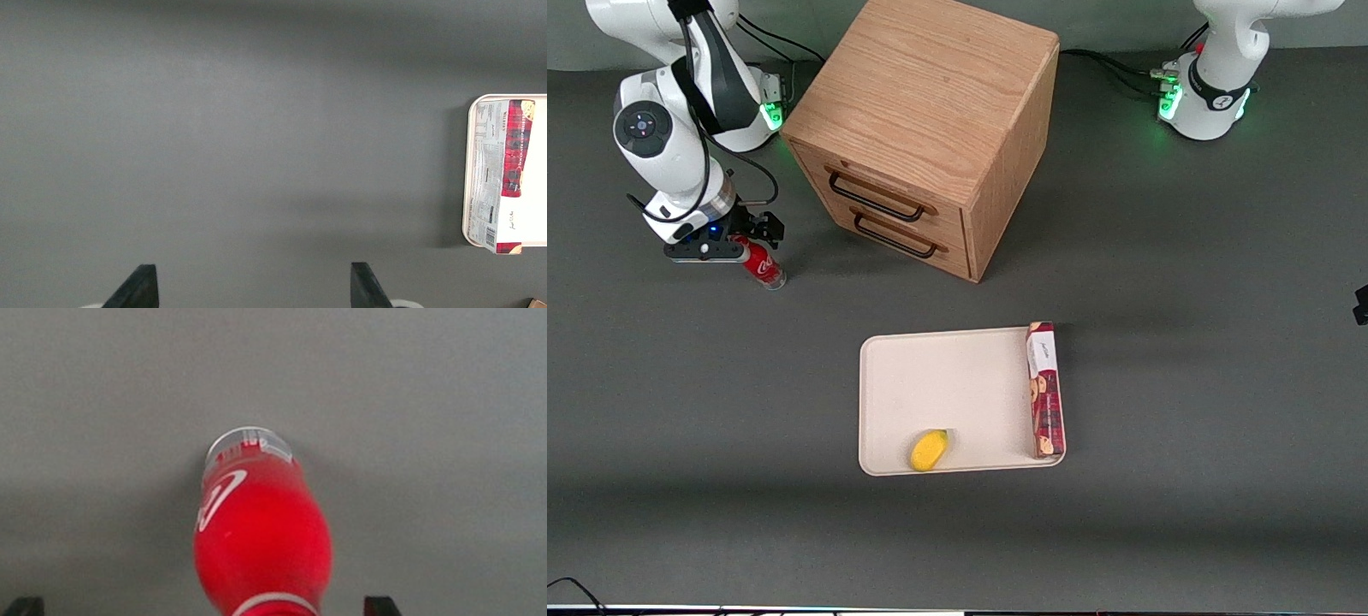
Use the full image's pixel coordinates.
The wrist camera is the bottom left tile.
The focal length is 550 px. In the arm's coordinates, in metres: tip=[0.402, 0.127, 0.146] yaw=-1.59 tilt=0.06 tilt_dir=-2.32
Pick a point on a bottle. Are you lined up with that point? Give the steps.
Bottle: pixel (265, 561)
Where the gripper would land: (200, 562)
Offset right in the picture ≈ 0.021 m
Offset up in the picture ≈ 0.006 m
Picture right, in the arm's axes = (cos(yaw), sin(yaw)) = (cos(-1.59), sin(-1.59)) = (-0.019, -1.000)
Picture up, in the arm's axes = (-sin(yaw), cos(yaw)) = (1.000, -0.019)
Move = offset right · picture right + offset up · picture up = 0.021 · (-0.019, -1.000) + 0.006 · (1.000, -0.019) = (0.006, -0.021) m
Goal = tip + move = (0.402, 0.127) + (0.006, -0.021) = (0.408, 0.106) m
Distance to move = √(0.006² + (-0.021)²) = 0.022 m
Lined up (within 0.02 m)? 0.022 ≥ 0.02, so no
